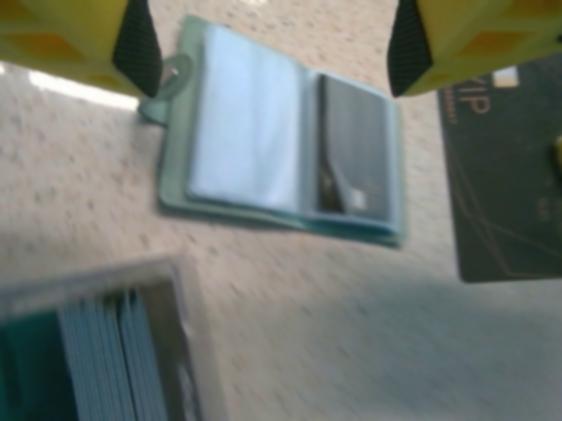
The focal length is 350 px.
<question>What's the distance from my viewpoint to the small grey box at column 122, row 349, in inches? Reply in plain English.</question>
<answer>It's roughly 5.4 inches from the lens.</answer>
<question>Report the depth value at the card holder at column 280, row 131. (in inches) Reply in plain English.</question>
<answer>The camera is 7.3 inches from the card holder at column 280, row 131.</answer>
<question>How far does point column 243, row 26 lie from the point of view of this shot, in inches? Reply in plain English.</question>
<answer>8.0 inches or so.</answer>
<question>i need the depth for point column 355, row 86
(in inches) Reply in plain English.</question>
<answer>8.6 inches from the camera.</answer>
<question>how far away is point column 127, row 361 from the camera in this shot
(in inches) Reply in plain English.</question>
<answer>About 5.4 inches from the camera.</answer>
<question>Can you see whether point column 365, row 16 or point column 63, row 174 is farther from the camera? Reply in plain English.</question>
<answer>Point column 365, row 16 is farther.</answer>
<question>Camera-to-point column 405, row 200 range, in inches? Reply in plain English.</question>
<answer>Around 9.5 inches.</answer>
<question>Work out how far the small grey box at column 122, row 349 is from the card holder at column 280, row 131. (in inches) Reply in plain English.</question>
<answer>The distance is about 5.0 inches.</answer>
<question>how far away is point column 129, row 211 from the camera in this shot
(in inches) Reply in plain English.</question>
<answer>Depth: 6.0 inches.</answer>
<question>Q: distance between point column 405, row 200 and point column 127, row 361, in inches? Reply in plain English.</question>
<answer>~7.6 inches</answer>
